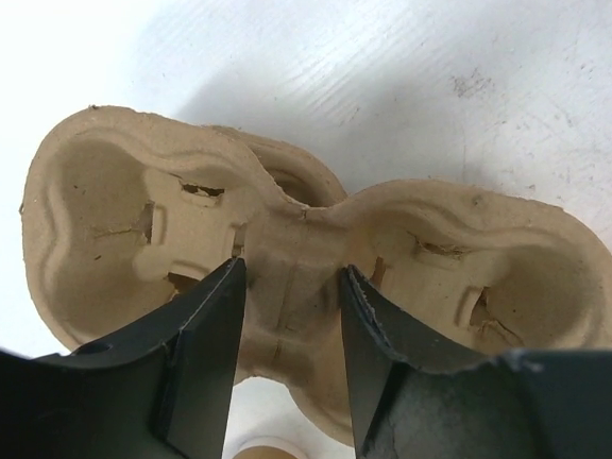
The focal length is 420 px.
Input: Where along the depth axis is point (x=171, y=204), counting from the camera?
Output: Around 0.193 meters.
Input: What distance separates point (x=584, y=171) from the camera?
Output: 0.224 meters or so.
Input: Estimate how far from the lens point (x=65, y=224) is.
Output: Depth: 0.158 meters.
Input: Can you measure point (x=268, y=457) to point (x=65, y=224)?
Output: Approximately 0.221 meters.
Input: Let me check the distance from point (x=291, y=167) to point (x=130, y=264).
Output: Looks like 0.087 meters.
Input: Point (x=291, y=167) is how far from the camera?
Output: About 0.192 meters.
